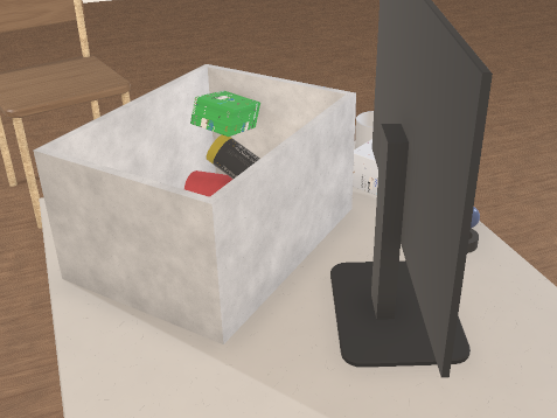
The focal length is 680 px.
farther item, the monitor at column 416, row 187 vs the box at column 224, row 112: the box
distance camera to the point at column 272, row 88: 1.16 metres
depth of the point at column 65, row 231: 0.99 metres
